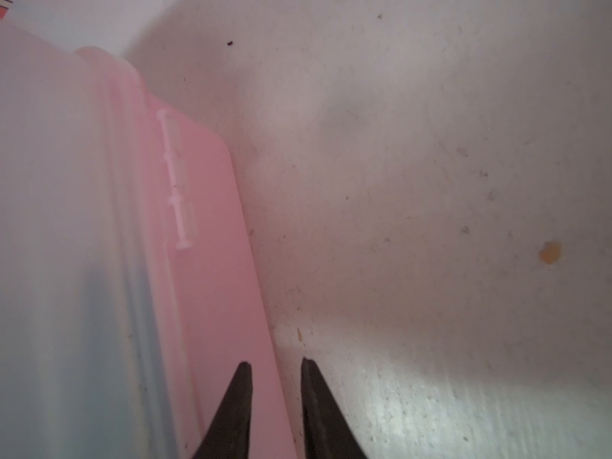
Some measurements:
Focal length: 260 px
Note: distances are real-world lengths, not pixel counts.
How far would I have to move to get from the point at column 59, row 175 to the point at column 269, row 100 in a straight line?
11.2 centimetres.

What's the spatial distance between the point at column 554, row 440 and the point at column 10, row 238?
18.8 centimetres.

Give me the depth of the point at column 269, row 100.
15.0 centimetres.

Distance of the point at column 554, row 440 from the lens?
10.8 centimetres.

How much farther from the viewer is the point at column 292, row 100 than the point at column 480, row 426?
3.0 centimetres.

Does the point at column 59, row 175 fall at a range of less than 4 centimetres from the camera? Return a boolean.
False

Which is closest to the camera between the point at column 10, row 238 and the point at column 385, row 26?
The point at column 10, row 238.

